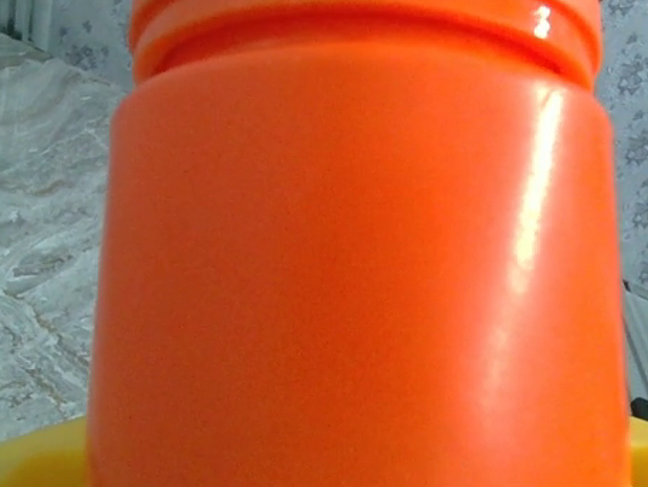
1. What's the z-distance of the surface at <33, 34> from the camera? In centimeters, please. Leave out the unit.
64.9
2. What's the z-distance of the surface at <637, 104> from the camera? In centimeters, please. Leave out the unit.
57.7
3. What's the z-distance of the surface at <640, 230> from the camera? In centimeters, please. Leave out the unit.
66.0
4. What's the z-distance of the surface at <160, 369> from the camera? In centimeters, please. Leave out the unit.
5.3
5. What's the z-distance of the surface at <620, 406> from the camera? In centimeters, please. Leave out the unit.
5.8
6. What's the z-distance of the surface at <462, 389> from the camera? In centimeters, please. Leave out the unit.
4.8
